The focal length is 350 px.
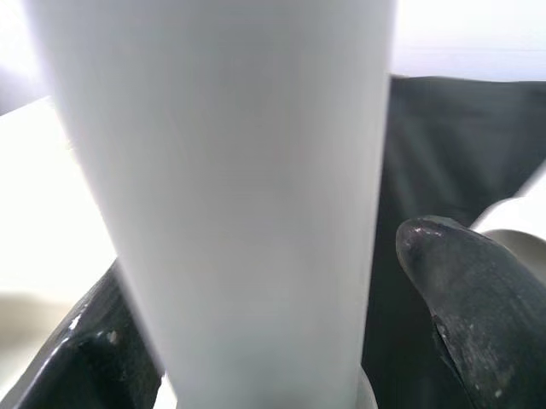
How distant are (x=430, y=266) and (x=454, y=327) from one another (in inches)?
0.57

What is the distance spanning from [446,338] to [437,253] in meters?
0.018

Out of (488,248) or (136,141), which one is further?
(488,248)

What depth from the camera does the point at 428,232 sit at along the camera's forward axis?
0.266 feet

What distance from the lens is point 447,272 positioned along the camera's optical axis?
73 millimetres

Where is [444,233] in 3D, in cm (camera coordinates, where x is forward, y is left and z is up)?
(7.7, -3.8, -0.8)

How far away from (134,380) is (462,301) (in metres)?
0.065

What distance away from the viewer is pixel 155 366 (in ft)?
0.219

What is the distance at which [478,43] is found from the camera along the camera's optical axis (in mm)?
397

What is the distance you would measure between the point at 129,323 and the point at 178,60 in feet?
0.158

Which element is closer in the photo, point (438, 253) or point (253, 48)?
point (253, 48)

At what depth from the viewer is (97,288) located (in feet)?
0.212

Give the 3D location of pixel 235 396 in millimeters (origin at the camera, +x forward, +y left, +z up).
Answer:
(63, 7, -37)

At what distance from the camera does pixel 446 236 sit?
7.6 cm

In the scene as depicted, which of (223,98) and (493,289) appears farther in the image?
(493,289)

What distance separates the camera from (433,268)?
3.05 inches

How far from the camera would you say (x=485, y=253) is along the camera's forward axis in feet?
0.219

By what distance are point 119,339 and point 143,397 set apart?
0.014 meters

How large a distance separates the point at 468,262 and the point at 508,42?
42.8cm

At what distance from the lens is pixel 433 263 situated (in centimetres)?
7.8

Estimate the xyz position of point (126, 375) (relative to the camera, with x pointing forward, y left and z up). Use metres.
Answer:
(0.062, 0.027, -0.032)
